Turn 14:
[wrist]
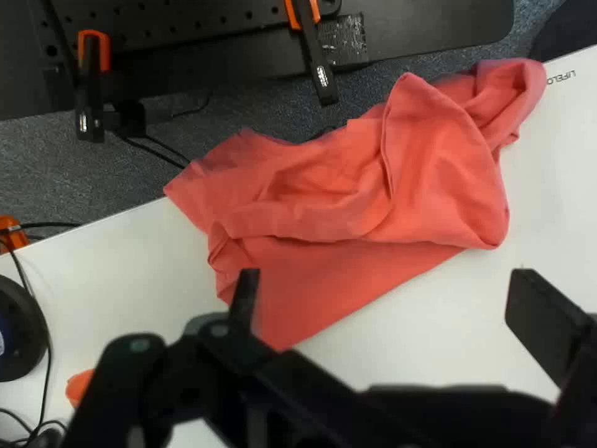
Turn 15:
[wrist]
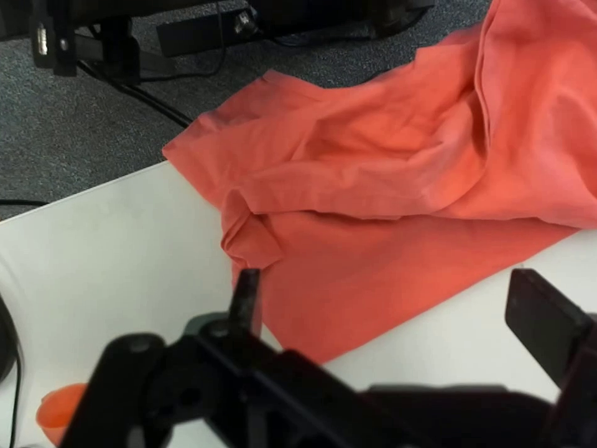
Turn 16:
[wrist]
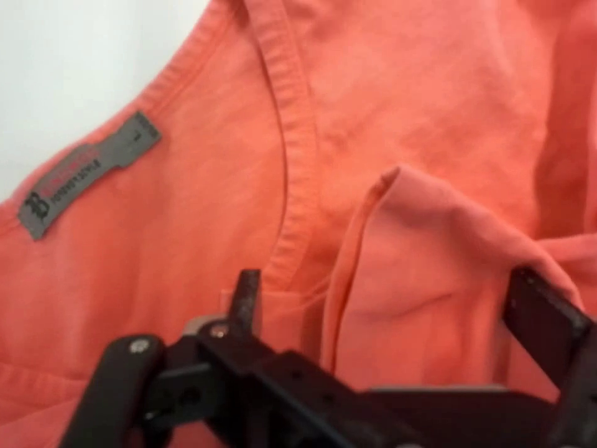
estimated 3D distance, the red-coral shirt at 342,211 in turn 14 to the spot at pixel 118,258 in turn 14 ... 0.32m
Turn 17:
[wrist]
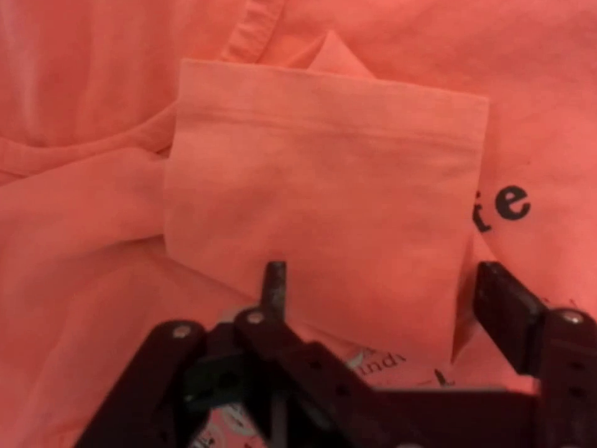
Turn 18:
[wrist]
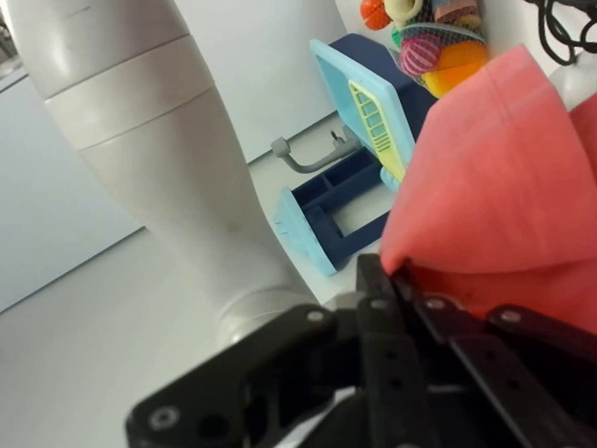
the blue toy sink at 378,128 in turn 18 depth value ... 0.64m
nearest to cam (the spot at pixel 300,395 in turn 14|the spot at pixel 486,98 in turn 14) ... The spot at pixel 300,395 in turn 14
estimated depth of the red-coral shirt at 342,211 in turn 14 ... 0.45m
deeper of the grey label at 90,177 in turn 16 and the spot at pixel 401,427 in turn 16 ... The grey label at 90,177 in turn 16
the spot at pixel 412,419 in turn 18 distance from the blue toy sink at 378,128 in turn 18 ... 0.59m
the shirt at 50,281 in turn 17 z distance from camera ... 0.19m
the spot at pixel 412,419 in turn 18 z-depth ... 0.08m
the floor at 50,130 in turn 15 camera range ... 1.28m
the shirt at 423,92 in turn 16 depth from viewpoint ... 0.17m
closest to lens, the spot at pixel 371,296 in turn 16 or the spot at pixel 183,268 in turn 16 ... The spot at pixel 371,296 in turn 16
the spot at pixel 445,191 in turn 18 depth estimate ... 0.15m
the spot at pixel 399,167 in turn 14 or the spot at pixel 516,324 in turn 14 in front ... The spot at pixel 516,324 in turn 14
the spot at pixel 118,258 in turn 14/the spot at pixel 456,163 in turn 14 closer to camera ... The spot at pixel 456,163 in turn 14
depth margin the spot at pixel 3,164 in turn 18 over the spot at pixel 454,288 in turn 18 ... 0.82m
